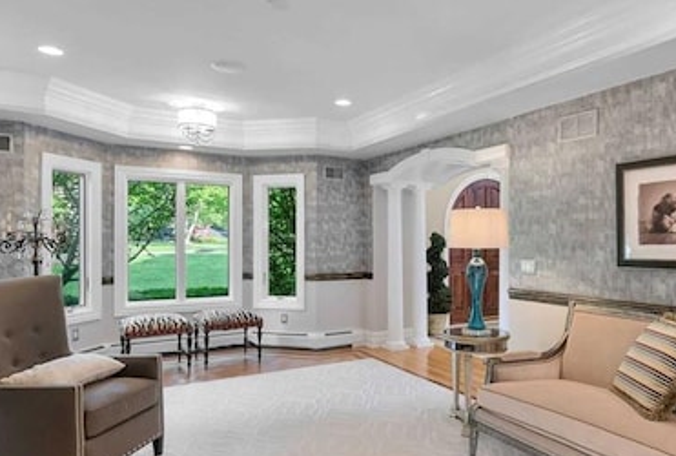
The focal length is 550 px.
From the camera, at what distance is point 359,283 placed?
7142 mm

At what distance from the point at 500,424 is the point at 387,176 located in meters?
4.07

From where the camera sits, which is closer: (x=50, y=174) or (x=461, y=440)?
(x=461, y=440)

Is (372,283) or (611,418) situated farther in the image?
(372,283)

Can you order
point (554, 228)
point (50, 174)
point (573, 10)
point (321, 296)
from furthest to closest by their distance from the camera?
point (321, 296) → point (50, 174) → point (554, 228) → point (573, 10)

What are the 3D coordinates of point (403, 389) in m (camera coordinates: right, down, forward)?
(0.62, 1.48, 4.95)

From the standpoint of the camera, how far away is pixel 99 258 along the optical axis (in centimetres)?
636

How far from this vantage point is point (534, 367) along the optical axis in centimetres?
332

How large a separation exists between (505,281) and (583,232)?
1088mm

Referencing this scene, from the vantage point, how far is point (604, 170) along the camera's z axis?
375 cm

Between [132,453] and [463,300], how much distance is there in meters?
6.31

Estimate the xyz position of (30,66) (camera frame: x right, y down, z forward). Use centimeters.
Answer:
(-242, -128, 471)

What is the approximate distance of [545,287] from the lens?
14.0 ft

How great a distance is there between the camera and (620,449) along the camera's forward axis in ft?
7.44

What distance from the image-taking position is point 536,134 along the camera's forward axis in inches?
173

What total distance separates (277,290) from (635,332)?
15.9ft

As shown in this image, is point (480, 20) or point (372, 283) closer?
point (480, 20)

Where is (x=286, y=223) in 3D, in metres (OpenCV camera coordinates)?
(-0.62, -0.06, 7.20)

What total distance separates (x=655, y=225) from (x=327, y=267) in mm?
4303

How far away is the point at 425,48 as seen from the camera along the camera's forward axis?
3.93m

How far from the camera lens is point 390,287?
22.6 feet

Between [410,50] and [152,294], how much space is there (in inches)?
177

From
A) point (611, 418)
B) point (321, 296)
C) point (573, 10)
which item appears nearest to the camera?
point (611, 418)
